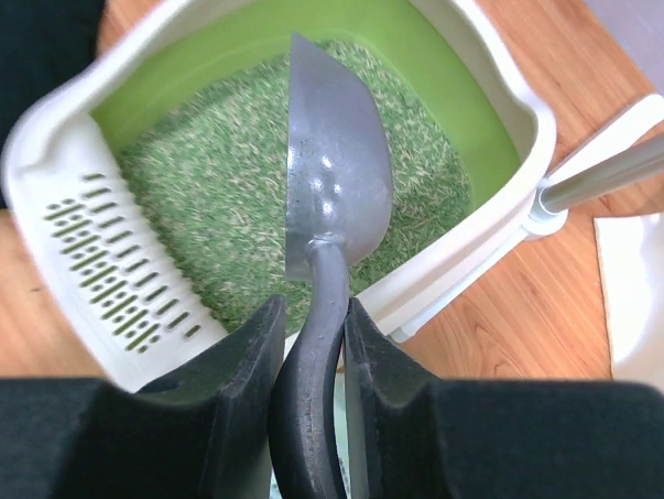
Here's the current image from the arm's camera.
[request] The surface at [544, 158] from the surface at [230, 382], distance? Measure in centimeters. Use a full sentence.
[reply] From the surface at [544, 158] to the surface at [230, 382] it is 25.1 centimeters.
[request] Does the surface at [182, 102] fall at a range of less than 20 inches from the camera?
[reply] yes
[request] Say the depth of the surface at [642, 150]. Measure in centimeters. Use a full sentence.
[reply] Measured from the camera, the surface at [642, 150] is 27.2 centimeters away.
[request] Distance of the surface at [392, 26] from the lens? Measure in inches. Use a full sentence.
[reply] The z-distance from the camera to the surface at [392, 26] is 15.4 inches.
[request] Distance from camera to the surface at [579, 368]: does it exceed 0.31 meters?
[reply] yes
